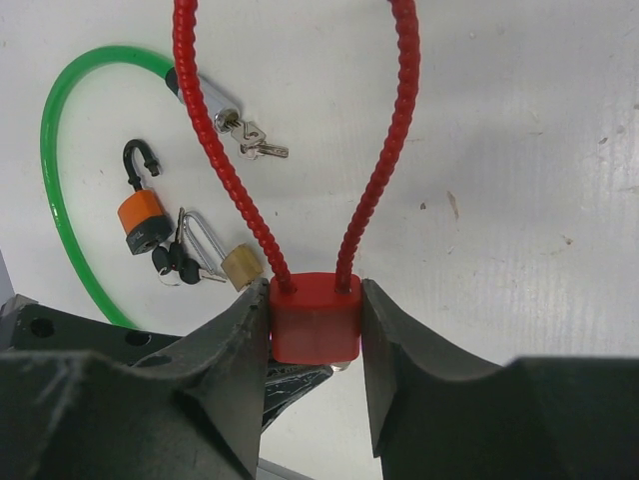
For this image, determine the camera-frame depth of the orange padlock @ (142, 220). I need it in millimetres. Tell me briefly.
The orange padlock @ (142, 220) is at a depth of 317 mm.
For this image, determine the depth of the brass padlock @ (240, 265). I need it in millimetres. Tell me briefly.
The brass padlock @ (240, 265) is at a depth of 285 mm.
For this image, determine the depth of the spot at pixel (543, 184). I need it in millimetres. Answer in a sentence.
The spot at pixel (543, 184) is at a depth of 185 mm.
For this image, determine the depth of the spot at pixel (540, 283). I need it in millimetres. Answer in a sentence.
The spot at pixel (540, 283) is at a depth of 197 mm.
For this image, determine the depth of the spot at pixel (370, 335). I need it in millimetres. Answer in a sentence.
The spot at pixel (370, 335) is at a depth of 112 mm.
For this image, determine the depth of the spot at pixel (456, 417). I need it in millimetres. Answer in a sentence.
The spot at pixel (456, 417) is at a depth of 51 mm.
